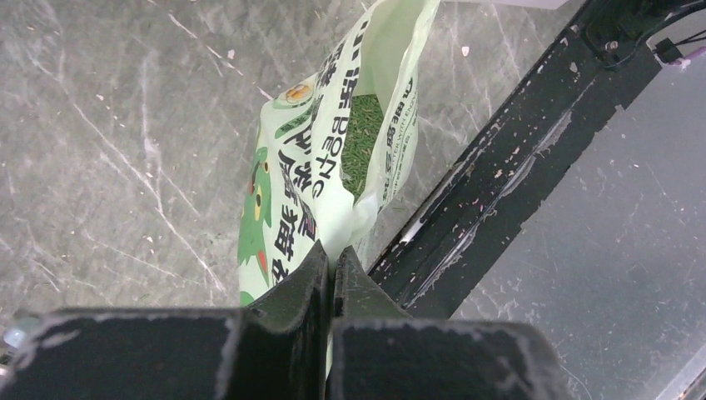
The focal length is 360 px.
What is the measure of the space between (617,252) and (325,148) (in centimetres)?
49.4

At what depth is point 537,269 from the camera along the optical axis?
0.455 metres

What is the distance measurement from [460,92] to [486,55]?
0.049 metres

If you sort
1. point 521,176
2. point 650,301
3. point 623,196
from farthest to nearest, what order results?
1. point 650,301
2. point 623,196
3. point 521,176

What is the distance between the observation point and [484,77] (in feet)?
1.297

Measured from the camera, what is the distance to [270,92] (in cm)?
36.1

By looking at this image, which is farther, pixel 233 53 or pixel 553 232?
pixel 553 232

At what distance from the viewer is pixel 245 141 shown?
0.367 m

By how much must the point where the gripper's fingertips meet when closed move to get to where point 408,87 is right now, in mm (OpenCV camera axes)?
(34, -74, 28)

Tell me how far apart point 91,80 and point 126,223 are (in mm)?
140

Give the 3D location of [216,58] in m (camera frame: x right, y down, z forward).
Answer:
(-0.132, -0.139, 0.346)

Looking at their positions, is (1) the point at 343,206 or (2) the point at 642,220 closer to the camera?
(1) the point at 343,206

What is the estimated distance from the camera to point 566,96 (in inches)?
16.35

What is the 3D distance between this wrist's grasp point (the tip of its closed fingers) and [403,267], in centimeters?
29.0

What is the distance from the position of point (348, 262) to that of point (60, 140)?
366 millimetres

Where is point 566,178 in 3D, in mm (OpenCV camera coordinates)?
(261, -29, 435)

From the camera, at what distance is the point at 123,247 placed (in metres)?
0.367

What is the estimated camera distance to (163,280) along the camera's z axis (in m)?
0.381

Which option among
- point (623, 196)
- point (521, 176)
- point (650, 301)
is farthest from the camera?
point (650, 301)

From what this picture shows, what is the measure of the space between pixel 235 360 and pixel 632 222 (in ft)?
1.891

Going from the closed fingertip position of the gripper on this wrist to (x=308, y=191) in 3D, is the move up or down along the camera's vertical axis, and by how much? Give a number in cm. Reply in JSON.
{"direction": "up", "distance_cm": 2.2}

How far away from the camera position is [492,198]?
1.396 feet

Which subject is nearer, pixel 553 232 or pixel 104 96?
pixel 104 96

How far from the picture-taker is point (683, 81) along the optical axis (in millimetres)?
436

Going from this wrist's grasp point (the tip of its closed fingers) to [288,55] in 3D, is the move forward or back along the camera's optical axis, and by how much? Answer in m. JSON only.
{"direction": "forward", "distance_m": 0.207}

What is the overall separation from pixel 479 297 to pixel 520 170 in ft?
0.534

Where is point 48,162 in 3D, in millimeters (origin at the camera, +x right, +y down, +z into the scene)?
(-290, -38, 340)
